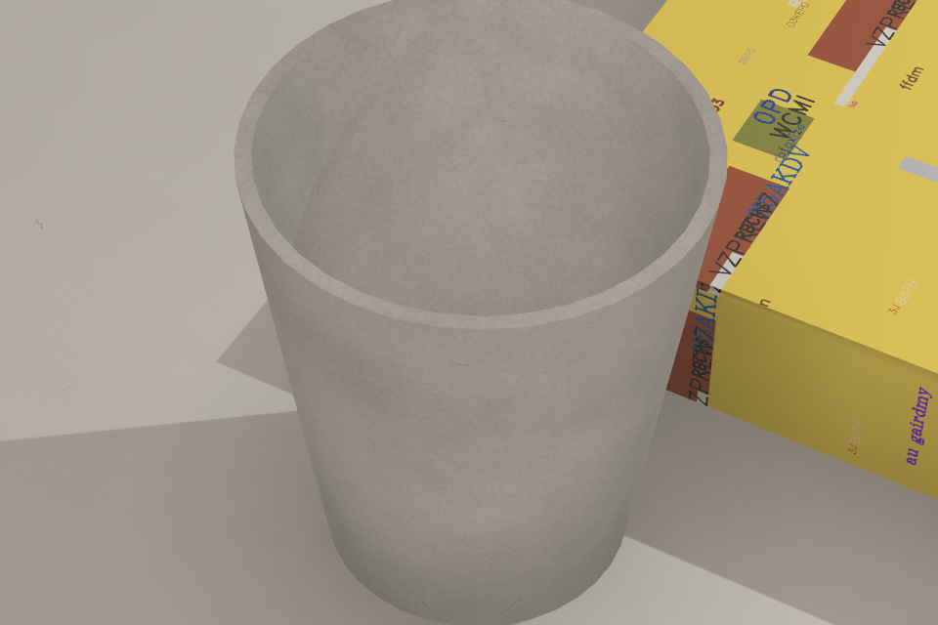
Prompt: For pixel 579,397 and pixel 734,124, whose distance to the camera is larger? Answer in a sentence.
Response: I think pixel 734,124.

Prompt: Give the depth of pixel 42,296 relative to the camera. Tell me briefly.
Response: Looks like 57.7 centimetres.

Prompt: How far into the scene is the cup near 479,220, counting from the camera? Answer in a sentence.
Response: That's 52.7 centimetres.

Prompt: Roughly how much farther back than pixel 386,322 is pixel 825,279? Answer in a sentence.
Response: It's 9.1 centimetres farther away.

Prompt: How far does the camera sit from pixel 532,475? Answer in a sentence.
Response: I'd estimate 47.7 centimetres.

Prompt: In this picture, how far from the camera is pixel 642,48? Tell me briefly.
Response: Maybe 48.7 centimetres.

